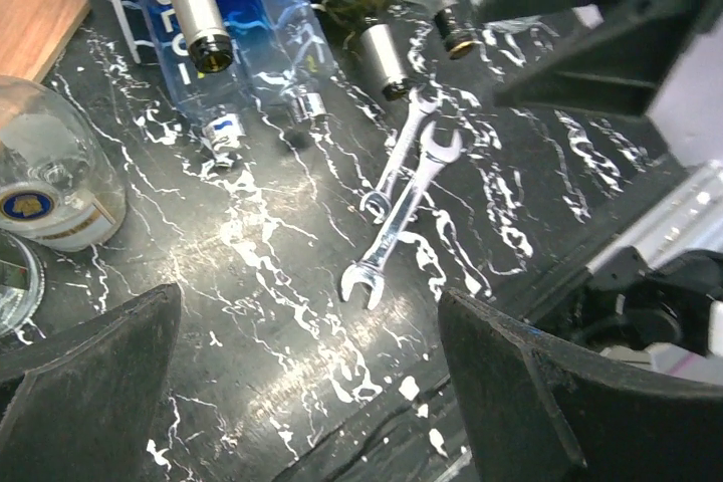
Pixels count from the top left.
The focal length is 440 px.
Loading items starting from the right side of the image, is the blue bottle seen at (208, 94) loaded after or before the small labelled bottle seen at (16, 165)? Before.
Measuring horizontal pixel position from the image's left edge, is the small labelled bottle seen at (16, 165) nearer to that edge than the blue bottle seen at (208, 94)? Yes.
Which of the blue bottle seen at (208, 94) or the small labelled bottle seen at (16, 165) would a ball rolled straight from the camera at constant speed take longer to hit, if aimed at each in turn? The blue bottle.
Under the rule 'ignore the small labelled bottle seen at (16, 165) unless it is the nearer of it and the blue bottle seen at (208, 94) to the lens', is the small labelled bottle seen at (16, 165) ignored? No.
